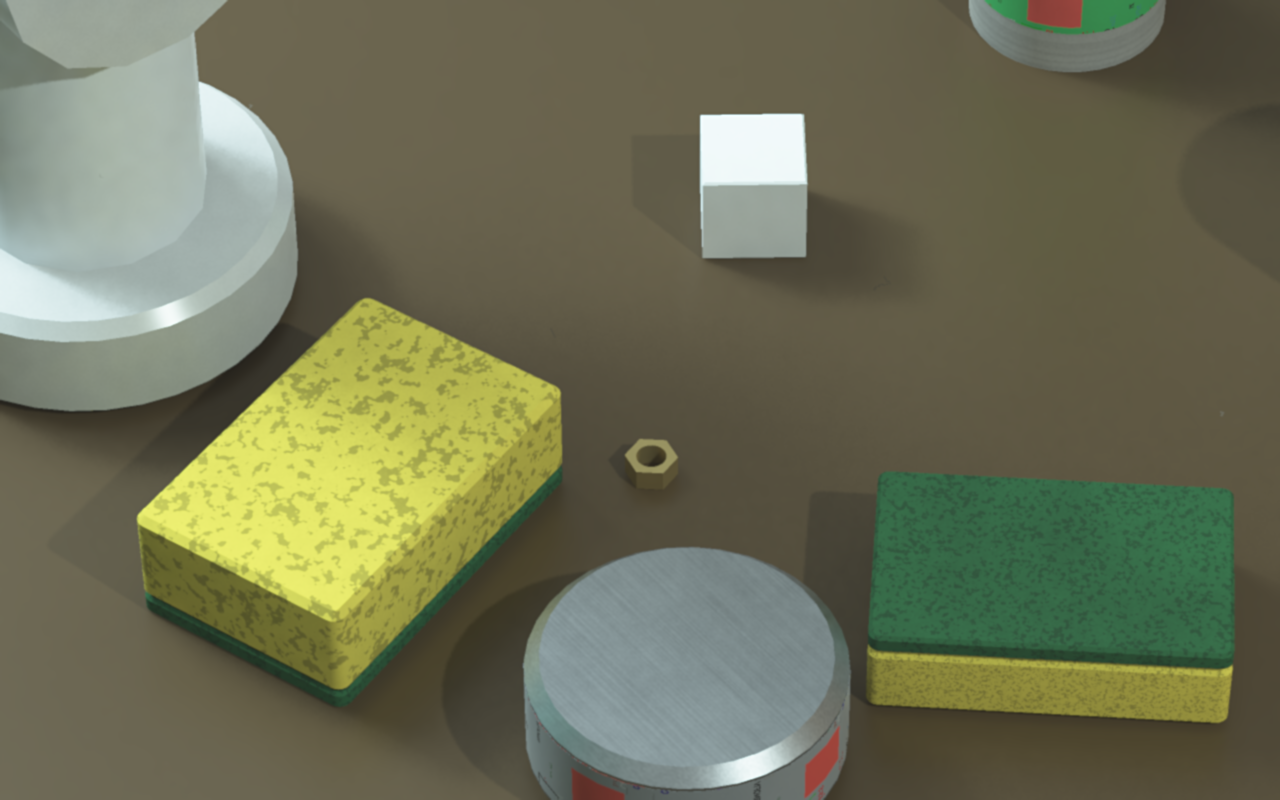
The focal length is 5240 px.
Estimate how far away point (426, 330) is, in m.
1.445
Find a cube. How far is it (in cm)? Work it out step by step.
Pixel: (753, 186)
Opposite edges: (754, 115), (754, 257)
Span in the image = 257 - 115 = 142 px
Real span ≈ 4.1 cm
Distance from the camera = focal length * real span / span in the image = 5240 * 4.1 / 142 = 151.3 cm
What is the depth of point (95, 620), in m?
1.418
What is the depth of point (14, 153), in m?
1.438
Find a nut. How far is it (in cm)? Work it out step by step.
Pixel: (647, 455)
Opposite edges: (625, 464), (677, 464)
Span in the image = 677 - 625 = 52 px
Real span ≈ 1.4 cm
Distance from the camera = focal length * real span / span in the image = 5240 * 1.4 / 52 = 141.1 cm
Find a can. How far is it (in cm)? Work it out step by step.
Pixel: (686, 683)
Opposite edges: (524, 673), (849, 673)
Span in the image = 849 - 524 = 325 px
Real span ≈ 8.4 cm
Distance from the camera = focal length * real span / span in the image = 5240 * 8.4 / 325 = 135.4 cm
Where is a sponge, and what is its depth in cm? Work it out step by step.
Pixel: (351, 500)
Opposite edges: (211, 642), (488, 354)
Span in the image = sqrt((488 - 211)^2 + (642 - 354)^2) = 400 px
Real span ≈ 11.1 cm
Distance from the camera = focal length * real span / span in the image = 5240 * 11.1 / 400 = 145.4 cm
